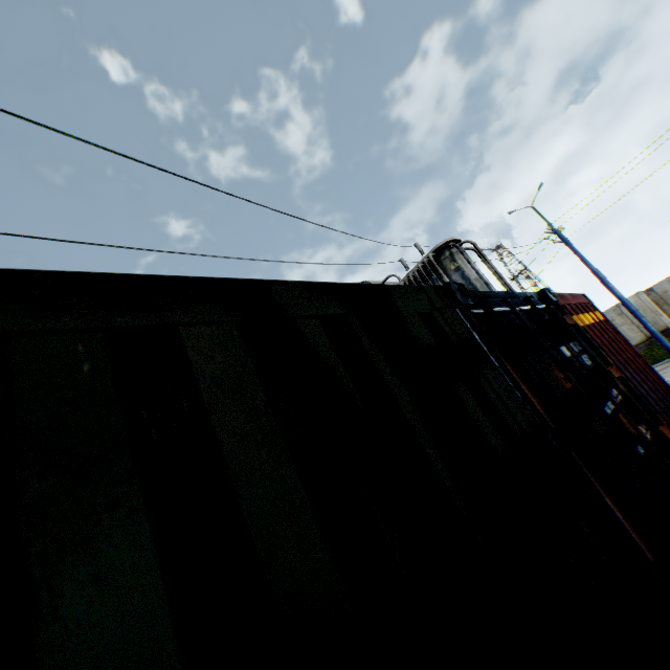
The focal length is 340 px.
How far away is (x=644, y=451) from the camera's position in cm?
273

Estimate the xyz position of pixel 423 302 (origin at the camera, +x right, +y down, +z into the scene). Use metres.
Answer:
(0.53, -0.20, 1.99)

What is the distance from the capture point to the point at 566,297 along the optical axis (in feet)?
15.8

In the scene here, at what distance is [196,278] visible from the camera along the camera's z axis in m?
1.11

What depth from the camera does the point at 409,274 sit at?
9.92 meters

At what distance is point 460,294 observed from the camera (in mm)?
2250

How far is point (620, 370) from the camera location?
404 cm

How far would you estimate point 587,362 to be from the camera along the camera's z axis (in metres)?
3.36

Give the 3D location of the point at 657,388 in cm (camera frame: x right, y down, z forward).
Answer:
(452, 75, 469)

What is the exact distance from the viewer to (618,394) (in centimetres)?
331

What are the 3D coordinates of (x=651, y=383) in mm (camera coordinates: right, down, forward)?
(4398, 676, 4652)

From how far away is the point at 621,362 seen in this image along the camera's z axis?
433 cm

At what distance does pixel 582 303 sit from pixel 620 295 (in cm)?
1407

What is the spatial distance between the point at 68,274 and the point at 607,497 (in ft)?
8.25
